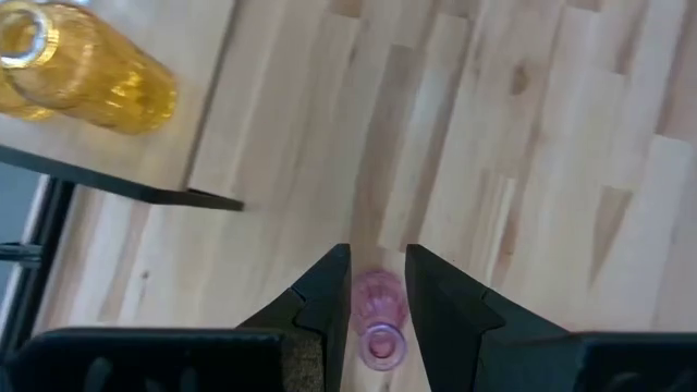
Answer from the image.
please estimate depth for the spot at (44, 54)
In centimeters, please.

17.2 centimeters

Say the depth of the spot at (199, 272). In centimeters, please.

40.6 centimeters

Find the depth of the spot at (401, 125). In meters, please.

0.404 meters

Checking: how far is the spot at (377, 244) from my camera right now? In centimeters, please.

40.0 centimeters

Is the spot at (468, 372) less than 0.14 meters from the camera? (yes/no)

yes

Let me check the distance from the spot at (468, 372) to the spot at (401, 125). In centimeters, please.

35.9 centimeters

